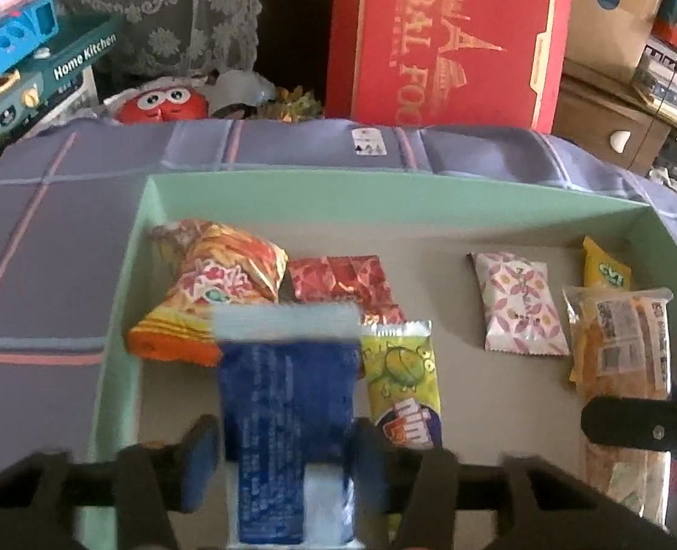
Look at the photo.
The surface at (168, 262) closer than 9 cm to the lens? No
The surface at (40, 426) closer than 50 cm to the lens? Yes
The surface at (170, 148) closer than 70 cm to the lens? Yes
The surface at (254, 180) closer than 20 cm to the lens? No
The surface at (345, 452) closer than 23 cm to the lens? Yes
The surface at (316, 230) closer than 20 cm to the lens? No
